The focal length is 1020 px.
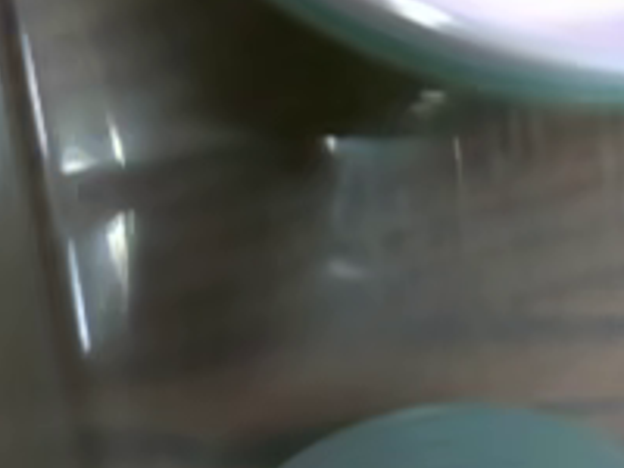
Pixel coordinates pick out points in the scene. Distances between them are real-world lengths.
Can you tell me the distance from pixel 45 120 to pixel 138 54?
0.055 ft

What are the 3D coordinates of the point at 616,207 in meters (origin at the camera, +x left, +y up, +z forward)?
(-0.044, 0.003, 0.157)

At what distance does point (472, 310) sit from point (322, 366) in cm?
2.4

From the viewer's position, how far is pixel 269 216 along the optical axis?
0.500 ft

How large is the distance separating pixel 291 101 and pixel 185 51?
0.02m

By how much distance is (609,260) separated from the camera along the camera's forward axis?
0.516ft

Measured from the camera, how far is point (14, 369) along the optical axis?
14.9 centimetres

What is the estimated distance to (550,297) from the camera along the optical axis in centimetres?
15.6

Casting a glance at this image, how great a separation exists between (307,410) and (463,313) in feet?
0.09

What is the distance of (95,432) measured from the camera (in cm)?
15.0

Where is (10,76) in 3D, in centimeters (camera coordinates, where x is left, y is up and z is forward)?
(4.5, 2.3, 14.9)

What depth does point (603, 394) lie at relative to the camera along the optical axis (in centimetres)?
15.8

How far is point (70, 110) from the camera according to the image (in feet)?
0.49

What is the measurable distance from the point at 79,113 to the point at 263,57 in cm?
2.8

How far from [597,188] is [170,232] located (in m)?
0.06

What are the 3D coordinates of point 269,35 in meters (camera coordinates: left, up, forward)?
(0.007, 0.028, 0.152)

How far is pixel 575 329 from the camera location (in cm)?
15.7

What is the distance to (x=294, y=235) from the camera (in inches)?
6.02
